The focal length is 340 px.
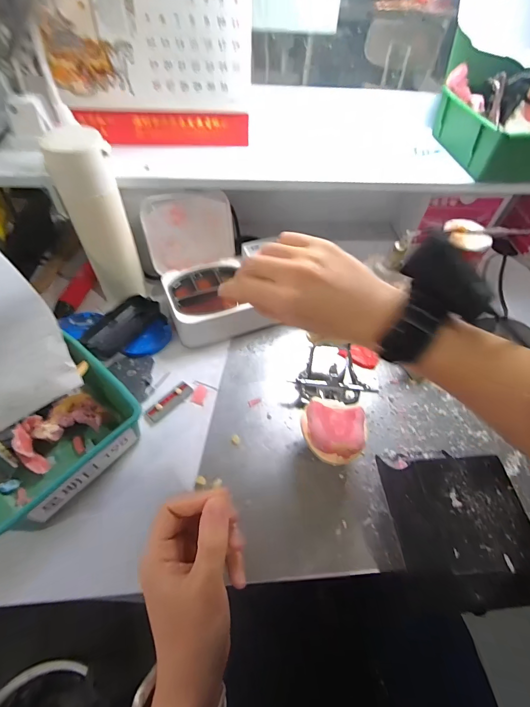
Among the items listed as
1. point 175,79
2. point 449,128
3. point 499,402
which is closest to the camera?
point 499,402

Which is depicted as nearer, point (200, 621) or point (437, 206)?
point (200, 621)

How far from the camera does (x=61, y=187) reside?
15.10 inches

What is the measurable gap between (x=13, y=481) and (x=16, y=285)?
204 mm

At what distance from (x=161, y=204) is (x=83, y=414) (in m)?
0.29

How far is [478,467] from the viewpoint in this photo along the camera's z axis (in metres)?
0.31

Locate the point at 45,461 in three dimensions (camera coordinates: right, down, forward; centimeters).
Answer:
(-23.9, 11.7, 37.1)

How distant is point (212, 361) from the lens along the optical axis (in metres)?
0.47

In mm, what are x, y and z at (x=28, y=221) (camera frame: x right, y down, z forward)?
(-407, -228, 587)

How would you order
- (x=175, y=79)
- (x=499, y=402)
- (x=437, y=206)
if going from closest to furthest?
(x=499, y=402)
(x=175, y=79)
(x=437, y=206)

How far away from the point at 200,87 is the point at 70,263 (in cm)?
33.4

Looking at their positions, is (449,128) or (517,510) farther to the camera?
(449,128)

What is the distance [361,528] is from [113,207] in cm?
46.5

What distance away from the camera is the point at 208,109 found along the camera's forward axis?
17.96 inches

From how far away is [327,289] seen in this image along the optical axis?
0.27m

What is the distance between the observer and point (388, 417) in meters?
0.44

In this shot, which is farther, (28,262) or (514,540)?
(28,262)

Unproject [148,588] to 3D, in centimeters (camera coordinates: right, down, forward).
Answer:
(-8.0, 16.1, 23.4)

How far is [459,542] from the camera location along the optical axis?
275mm

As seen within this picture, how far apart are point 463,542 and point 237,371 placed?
0.30 meters

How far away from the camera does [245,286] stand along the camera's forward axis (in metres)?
0.28

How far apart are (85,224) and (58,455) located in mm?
273

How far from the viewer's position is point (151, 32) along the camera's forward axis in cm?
40.8
